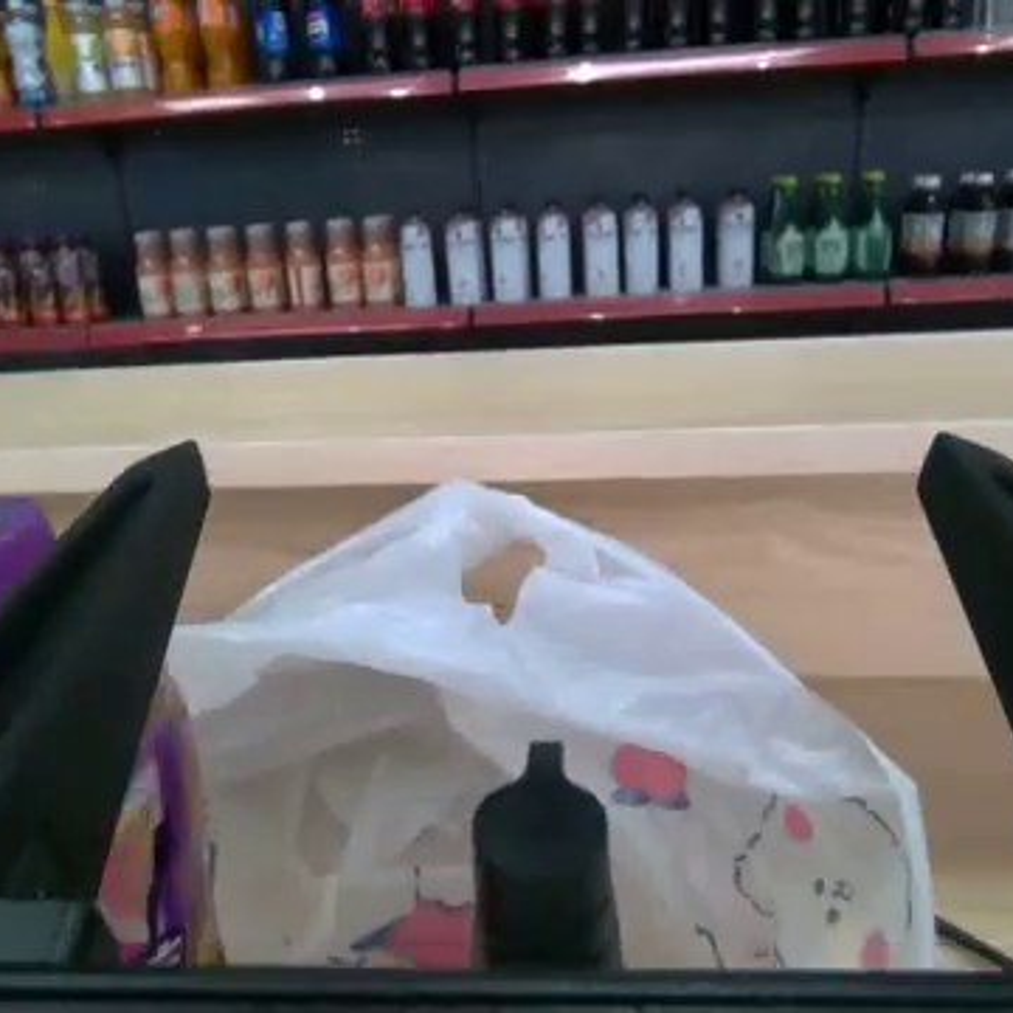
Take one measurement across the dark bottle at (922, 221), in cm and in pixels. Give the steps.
Real size ~ 17.6 cm
Edges: (922, 175), (922, 274)
Apparent size = 274 - 175 = 99 px
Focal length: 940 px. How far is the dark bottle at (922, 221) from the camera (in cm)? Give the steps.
Distance = focal length * real size / apparent size = 940 * 17.6 / 99 = 167.1 cm
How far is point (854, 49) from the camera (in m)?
1.642
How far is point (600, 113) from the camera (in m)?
1.858
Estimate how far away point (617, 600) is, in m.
0.306
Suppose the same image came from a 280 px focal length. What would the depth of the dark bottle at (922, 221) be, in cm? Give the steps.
Distance = focal length * real size / apparent size = 280 * 17.6 / 99 = 49.8 cm
